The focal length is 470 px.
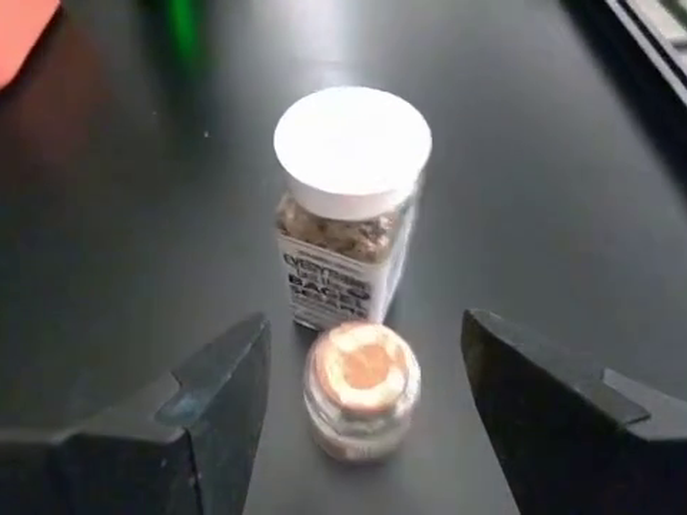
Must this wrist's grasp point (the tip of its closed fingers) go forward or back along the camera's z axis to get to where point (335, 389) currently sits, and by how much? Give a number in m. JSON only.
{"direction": "forward", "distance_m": 0.048}

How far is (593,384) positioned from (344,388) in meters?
0.097

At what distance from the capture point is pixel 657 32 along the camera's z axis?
0.332m

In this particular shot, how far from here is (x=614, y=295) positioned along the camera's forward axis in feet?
0.766

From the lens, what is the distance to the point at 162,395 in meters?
0.065

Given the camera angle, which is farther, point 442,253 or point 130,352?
point 442,253

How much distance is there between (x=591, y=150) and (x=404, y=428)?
211mm

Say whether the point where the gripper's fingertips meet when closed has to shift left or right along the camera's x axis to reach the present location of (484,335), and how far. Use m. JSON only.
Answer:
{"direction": "right", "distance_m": 0.024}

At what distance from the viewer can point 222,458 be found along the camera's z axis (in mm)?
70

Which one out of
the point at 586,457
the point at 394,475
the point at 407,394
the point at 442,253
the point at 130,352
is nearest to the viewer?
the point at 586,457

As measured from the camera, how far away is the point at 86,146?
29.7 cm

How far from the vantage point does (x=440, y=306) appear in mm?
232

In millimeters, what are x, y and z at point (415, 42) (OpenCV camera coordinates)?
(54, -163, 355)

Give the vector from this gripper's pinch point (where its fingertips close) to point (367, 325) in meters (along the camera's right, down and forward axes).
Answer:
(0.004, 0.006, 0.063)

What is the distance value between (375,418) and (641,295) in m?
0.159

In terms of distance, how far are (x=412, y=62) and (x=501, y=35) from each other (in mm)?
77

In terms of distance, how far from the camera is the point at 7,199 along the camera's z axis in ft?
0.897

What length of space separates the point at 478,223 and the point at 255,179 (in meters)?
0.132

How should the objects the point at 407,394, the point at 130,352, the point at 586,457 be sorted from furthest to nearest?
the point at 130,352 > the point at 407,394 > the point at 586,457

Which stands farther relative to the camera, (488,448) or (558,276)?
(558,276)

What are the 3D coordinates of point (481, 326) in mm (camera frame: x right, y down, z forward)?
(28, 14, 97)

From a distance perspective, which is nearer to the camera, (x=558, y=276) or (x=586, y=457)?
(x=586, y=457)

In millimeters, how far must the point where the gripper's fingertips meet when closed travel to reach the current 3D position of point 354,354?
58

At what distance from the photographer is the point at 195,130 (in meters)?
0.304

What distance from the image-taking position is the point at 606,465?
6.3 cm

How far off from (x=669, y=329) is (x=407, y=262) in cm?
12.5

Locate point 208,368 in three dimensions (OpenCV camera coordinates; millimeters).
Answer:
(-22, 18, 74)
